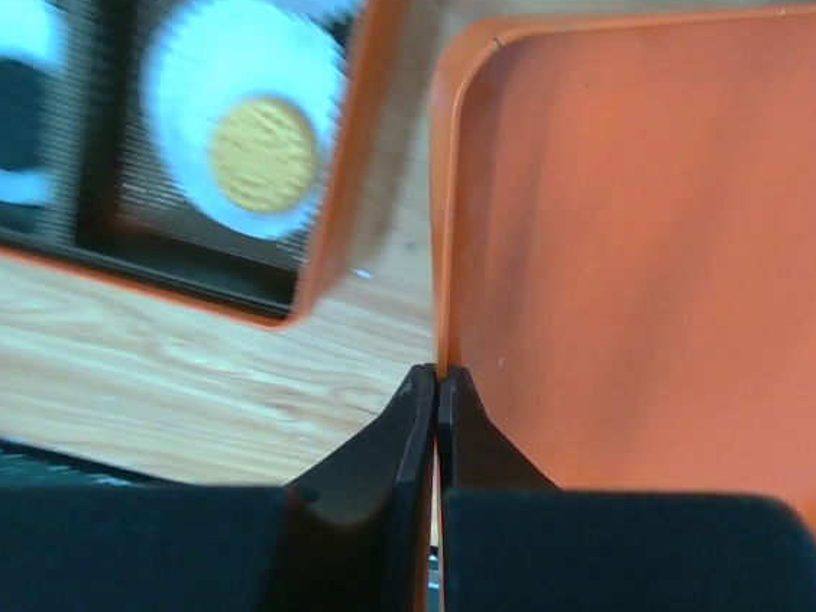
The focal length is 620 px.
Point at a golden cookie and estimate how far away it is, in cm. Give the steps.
Position in the image: (262, 146)
Opposite edges: (263, 97), (263, 211)
Span in the image = 211 - 97 = 114 px
Physical span ≈ 4.7 cm
Distance from the camera = focal length · physical span / span in the image = 620 · 4.7 / 114 = 25.6 cm
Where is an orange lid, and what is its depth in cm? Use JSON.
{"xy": [760, 194], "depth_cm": 17.4}
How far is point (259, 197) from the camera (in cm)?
26.6
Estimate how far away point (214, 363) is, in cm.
30.7
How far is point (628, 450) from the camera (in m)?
0.20
